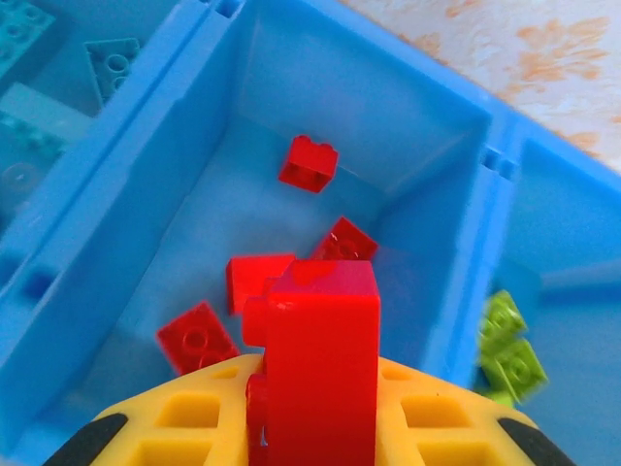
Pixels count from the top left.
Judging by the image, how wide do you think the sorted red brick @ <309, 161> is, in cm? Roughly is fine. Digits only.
3

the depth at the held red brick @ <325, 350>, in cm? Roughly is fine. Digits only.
6

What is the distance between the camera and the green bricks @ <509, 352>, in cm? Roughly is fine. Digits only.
27

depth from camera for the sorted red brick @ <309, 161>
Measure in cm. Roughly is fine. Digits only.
25

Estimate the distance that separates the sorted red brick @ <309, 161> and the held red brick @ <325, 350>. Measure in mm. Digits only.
197

